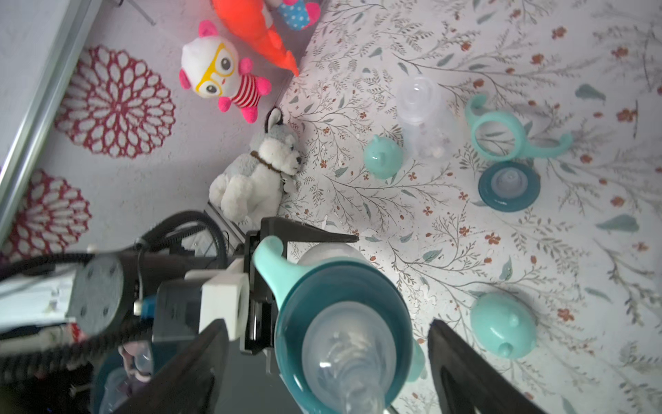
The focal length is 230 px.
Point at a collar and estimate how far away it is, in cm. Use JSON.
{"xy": [253, 153], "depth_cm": 50.4}
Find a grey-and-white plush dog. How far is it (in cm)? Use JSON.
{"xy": [247, 190], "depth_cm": 47.6}
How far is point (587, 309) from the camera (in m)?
0.267
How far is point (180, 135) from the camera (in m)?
0.591
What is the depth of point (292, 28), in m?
0.580
